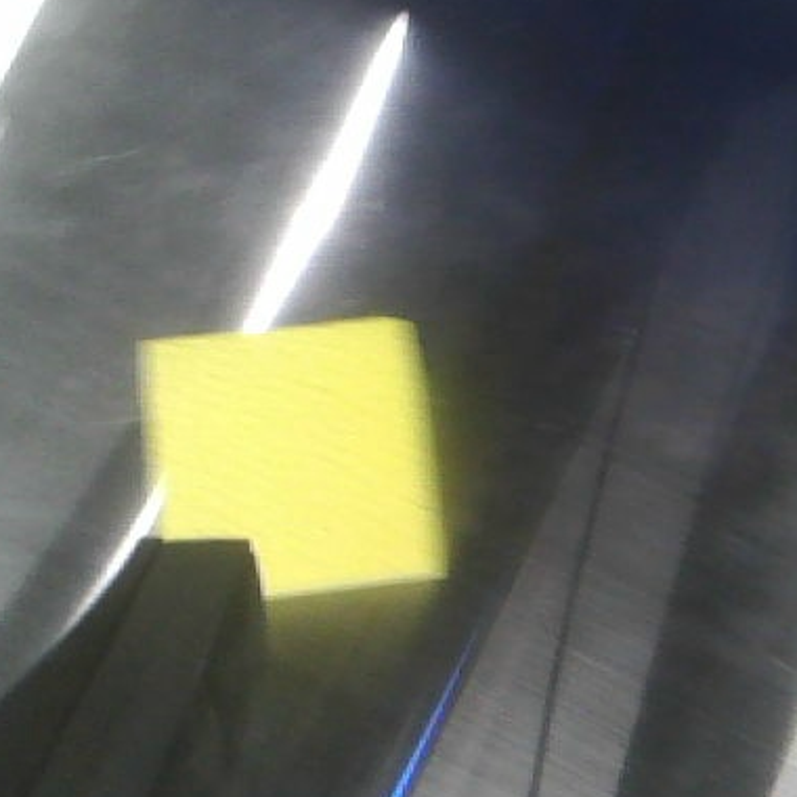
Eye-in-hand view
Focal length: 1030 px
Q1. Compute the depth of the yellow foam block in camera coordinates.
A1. Somewhere near 23.7cm.

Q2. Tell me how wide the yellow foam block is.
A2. The yellow foam block: about 6.1cm.

